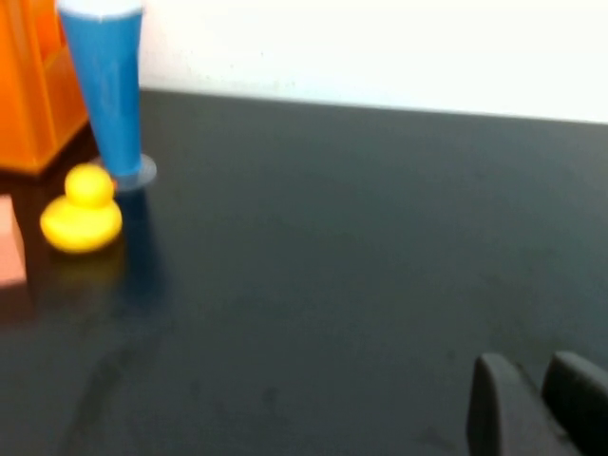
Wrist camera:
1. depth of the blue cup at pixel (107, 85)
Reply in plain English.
Its depth is about 39.5 centimeters.
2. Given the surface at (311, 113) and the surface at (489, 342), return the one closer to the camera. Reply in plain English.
Looks like the surface at (489, 342).
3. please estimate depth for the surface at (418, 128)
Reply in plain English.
Estimated at 56.6 centimeters.
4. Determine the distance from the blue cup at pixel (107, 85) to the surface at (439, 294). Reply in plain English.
Approximately 26.6 centimeters.
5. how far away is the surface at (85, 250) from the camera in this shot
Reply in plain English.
Roughly 39.0 centimeters.
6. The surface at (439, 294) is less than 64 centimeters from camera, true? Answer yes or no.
yes
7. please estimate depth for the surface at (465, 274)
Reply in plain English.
Estimated at 40.6 centimeters.
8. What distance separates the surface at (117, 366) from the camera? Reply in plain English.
32.4 centimeters, roughly.
